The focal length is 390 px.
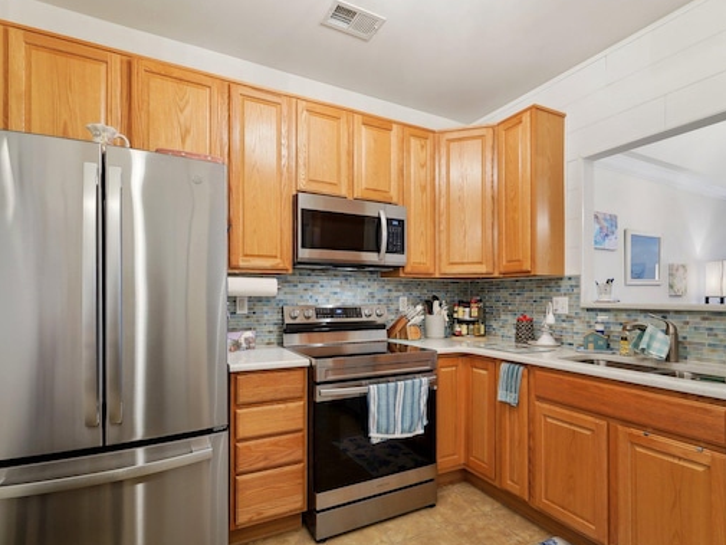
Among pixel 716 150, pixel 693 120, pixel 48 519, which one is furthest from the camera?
pixel 716 150

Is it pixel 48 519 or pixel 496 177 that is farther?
pixel 496 177

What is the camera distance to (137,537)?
138 centimetres

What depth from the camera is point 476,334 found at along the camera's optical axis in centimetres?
307

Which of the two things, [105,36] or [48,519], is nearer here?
[48,519]

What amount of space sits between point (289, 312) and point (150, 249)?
1158 millimetres

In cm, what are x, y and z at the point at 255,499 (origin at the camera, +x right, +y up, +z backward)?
(-52, -109, -183)

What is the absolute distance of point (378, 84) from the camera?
2775 millimetres

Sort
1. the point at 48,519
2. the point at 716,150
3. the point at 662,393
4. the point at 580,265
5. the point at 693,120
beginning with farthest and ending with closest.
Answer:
the point at 716,150
the point at 580,265
the point at 693,120
the point at 662,393
the point at 48,519

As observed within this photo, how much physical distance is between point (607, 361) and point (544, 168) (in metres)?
1.23

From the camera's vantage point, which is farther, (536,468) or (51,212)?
(536,468)

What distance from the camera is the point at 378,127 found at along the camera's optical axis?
2630 millimetres

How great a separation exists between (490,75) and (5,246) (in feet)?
8.93

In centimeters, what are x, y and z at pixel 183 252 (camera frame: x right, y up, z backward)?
(-70, 8, -152)

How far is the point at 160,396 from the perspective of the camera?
145 centimetres

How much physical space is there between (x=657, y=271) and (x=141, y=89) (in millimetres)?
4228

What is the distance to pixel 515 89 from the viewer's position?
281cm

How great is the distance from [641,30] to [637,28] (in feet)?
0.11

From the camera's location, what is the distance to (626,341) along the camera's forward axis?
2135 millimetres

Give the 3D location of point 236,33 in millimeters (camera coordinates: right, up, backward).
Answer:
(-720, 1354, -2266)

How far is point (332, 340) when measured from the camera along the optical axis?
2626mm

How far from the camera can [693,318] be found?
74.7 inches

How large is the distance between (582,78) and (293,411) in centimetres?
264
